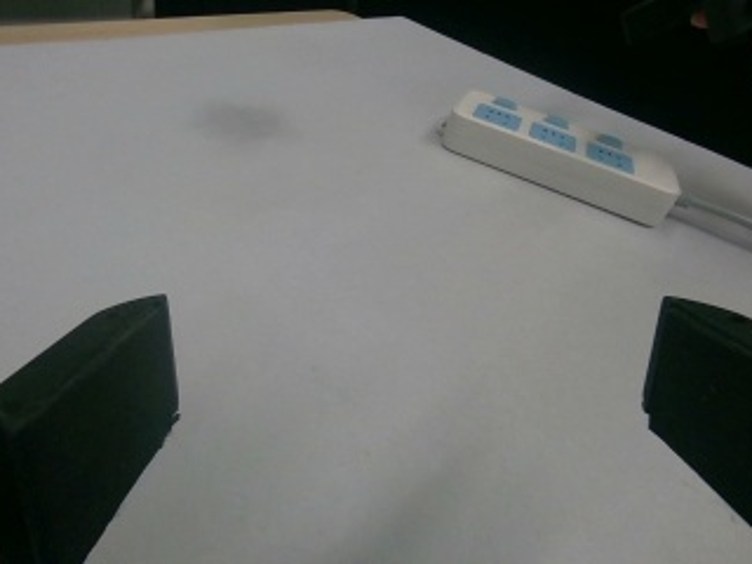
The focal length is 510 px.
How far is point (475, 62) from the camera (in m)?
0.570
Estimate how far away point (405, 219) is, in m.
0.298
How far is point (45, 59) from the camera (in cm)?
35.0
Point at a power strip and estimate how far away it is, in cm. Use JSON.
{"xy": [518, 139], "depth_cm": 35.7}
